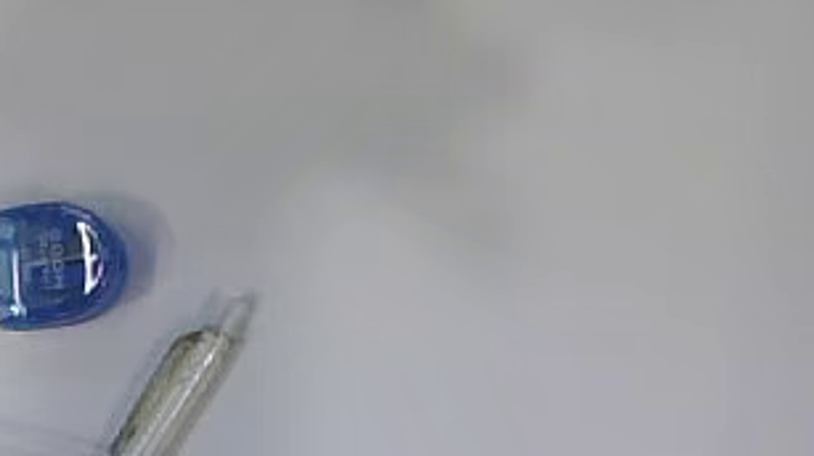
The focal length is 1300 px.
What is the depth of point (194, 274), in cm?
40.0
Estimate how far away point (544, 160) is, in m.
0.406
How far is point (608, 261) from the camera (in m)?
0.401
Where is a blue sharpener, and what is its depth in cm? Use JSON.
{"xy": [51, 255], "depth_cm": 38.3}
